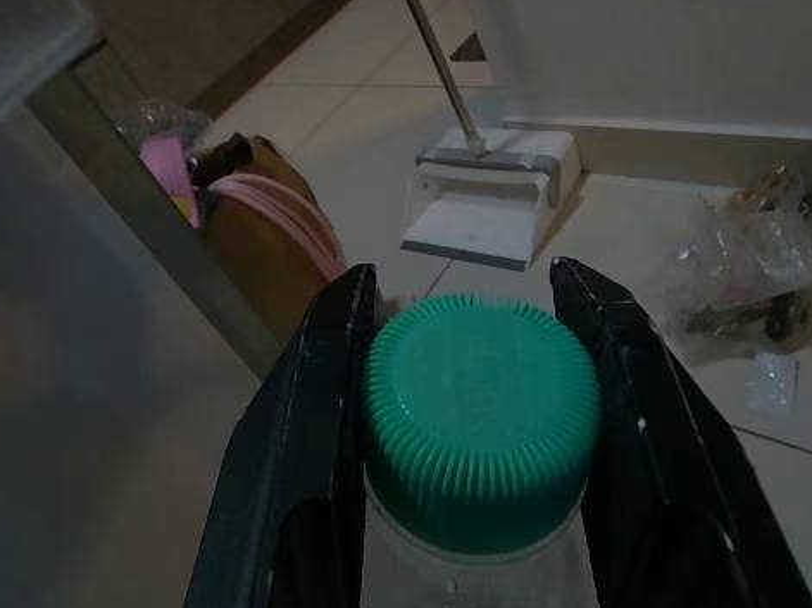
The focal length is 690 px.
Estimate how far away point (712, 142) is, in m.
0.862
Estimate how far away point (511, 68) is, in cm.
96.6
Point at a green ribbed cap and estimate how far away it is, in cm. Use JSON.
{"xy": [480, 386], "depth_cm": 7.5}
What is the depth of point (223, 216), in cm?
66.4
